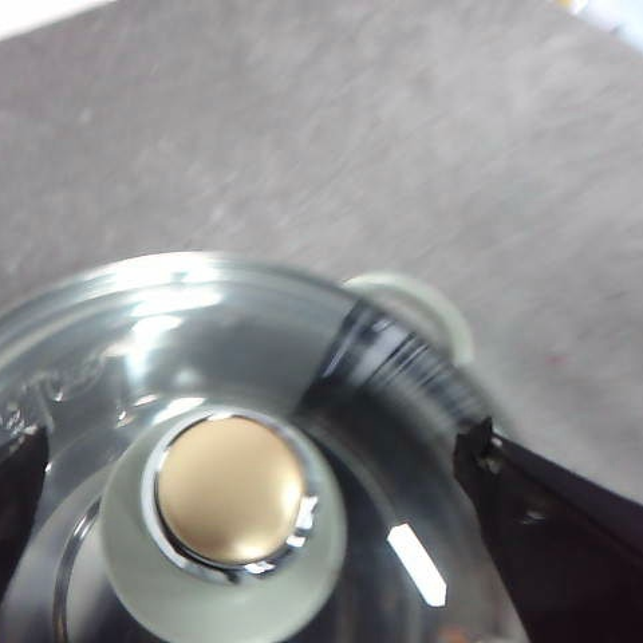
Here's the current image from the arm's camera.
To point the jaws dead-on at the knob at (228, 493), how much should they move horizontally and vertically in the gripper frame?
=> It's 0.7cm left and 2.7cm down.
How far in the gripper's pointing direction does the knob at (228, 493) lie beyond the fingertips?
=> Around 1.9cm forward.
